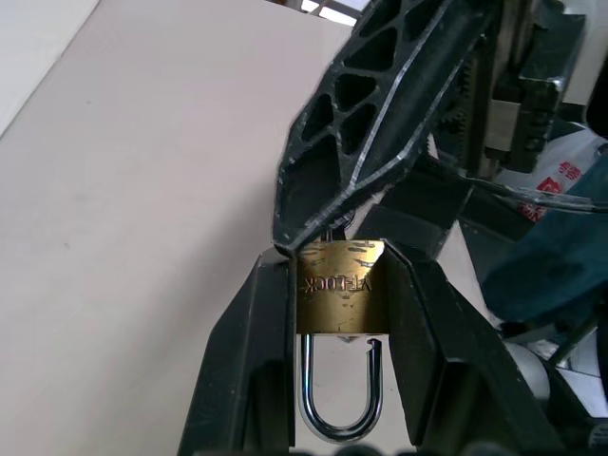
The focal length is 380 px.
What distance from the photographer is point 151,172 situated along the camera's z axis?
292 mm

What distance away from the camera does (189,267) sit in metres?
0.25

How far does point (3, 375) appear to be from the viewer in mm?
189

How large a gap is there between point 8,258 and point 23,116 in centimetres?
13.9

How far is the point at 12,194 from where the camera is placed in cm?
25.3

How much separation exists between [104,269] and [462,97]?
0.740 ft

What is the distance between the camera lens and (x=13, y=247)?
0.757 ft

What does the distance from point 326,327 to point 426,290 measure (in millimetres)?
27

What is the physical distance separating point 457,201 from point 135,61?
369 millimetres

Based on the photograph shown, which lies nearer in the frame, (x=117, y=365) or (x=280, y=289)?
(x=280, y=289)

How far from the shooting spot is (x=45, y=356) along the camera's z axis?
0.20m

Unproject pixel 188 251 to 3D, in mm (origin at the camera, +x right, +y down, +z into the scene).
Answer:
(-79, 15, 257)

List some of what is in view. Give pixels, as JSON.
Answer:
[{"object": "open silvery shackle", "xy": [341, 389]}]

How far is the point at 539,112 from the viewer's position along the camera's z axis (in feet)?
0.31

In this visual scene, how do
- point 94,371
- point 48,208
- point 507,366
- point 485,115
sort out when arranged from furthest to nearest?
point 48,208 → point 94,371 → point 485,115 → point 507,366

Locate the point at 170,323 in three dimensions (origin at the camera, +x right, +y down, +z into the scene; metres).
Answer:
(-0.081, 0.056, 0.225)

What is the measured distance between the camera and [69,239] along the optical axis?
0.796 feet

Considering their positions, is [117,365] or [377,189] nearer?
[377,189]
